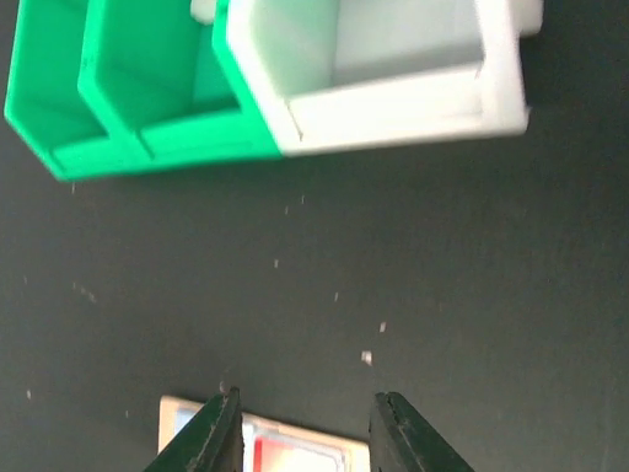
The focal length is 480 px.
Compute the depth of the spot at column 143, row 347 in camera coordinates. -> 13.8 inches
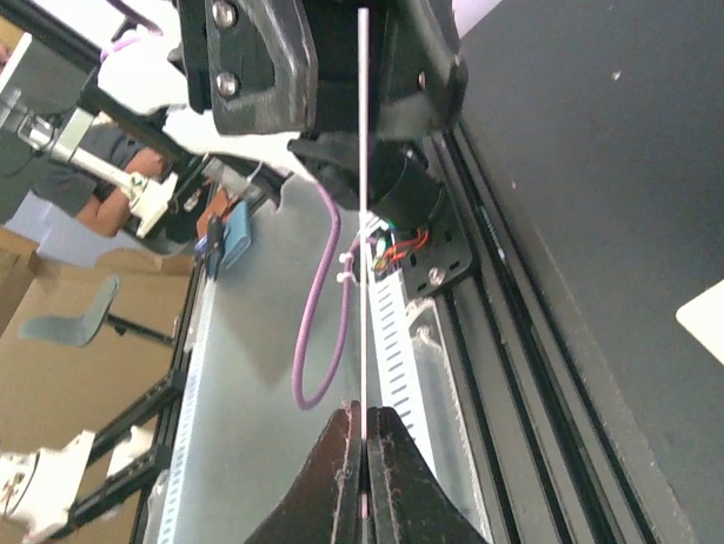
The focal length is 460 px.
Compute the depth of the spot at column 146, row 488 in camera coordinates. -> 24.6 inches
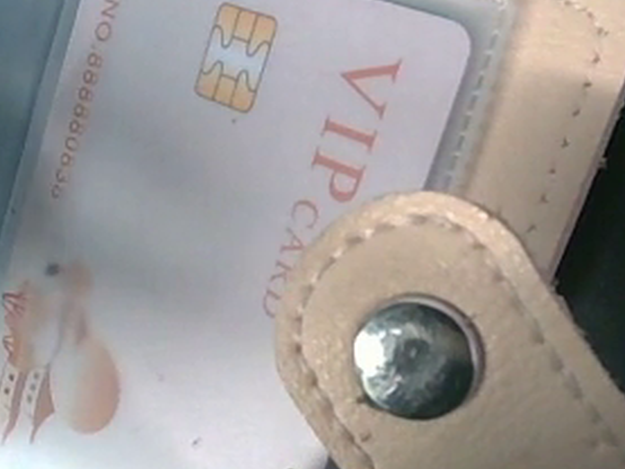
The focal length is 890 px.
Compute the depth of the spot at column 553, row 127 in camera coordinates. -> 3.4 inches
